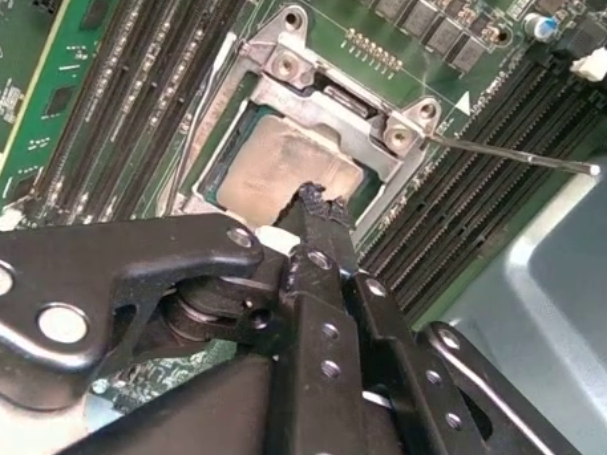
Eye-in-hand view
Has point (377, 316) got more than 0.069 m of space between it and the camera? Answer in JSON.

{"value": true}

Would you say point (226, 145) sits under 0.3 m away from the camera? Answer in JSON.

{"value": true}

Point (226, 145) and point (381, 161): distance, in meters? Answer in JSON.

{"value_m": 0.055}

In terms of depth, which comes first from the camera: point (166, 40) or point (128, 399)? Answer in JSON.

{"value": "point (166, 40)"}

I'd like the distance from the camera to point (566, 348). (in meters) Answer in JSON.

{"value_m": 0.172}

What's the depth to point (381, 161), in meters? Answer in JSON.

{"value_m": 0.189}

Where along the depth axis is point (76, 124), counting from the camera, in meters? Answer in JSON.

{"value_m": 0.179}

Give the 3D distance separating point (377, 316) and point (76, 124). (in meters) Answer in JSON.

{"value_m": 0.127}

